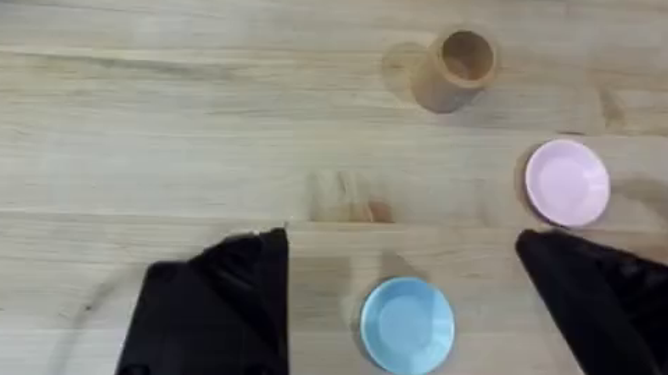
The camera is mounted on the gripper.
Query: Is the camera more than 15 cm away from the spot at (102, 345)? Return a boolean.
Result: true
Query: What distance separates the light-blue plate at (407, 325) from the camera? (Unit: cm)
Result: 42.7
Query: Less than 100 cm between the lens and the tan container at (458, 70)? Return a boolean.
Result: true
Query: Please give distance of the spot at (605, 126) from the light-blue plate at (407, 325). (Unit: cm)
Result: 27.2
